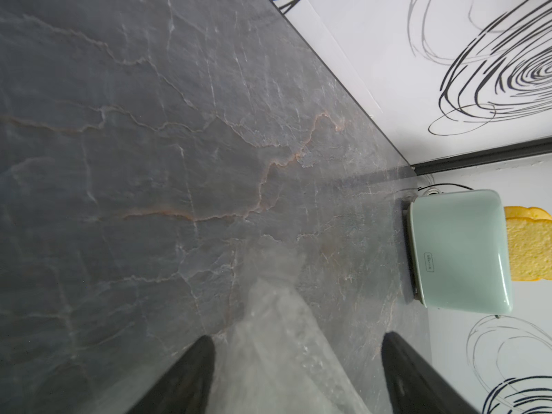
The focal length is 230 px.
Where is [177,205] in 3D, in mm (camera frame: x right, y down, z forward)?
(-48, 0, 119)

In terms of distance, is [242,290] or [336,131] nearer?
[242,290]

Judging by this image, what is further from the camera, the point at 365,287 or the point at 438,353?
the point at 438,353

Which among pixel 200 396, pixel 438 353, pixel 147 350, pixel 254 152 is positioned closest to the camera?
pixel 200 396

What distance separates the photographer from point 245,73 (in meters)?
0.16

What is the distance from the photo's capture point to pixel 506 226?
1.197ft

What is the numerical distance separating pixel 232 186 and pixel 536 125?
25.02 inches

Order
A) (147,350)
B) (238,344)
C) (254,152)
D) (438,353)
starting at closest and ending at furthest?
(147,350)
(238,344)
(254,152)
(438,353)

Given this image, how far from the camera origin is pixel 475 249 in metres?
0.38

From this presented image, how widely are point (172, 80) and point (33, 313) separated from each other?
10.5 cm

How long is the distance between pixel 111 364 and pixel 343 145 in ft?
0.89

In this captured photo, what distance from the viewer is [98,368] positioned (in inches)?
3.63

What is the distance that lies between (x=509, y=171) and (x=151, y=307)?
0.77m

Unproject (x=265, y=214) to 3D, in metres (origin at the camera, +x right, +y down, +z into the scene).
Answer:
(-0.007, 0.005, 0.166)

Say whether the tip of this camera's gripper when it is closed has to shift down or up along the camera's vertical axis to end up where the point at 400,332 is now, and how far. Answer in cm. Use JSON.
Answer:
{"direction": "down", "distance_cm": 17.4}

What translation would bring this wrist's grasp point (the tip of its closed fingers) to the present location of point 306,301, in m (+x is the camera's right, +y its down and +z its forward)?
(0.018, 0.025, 0.102)

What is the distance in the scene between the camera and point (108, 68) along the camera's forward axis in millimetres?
103

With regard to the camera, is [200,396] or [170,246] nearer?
[200,396]

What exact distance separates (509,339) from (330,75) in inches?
27.37

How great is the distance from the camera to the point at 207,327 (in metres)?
0.13

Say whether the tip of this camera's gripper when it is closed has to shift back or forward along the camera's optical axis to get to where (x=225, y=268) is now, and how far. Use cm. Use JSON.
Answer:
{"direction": "forward", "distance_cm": 4.3}

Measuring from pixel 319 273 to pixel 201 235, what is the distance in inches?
5.01

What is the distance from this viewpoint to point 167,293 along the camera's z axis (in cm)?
11.3

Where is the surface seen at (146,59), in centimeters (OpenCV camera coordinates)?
(-6.0, -6.4, 11.4)

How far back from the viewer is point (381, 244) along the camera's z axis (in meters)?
0.37

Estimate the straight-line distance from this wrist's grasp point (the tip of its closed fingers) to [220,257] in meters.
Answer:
0.06

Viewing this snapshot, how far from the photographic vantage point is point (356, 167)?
311 mm
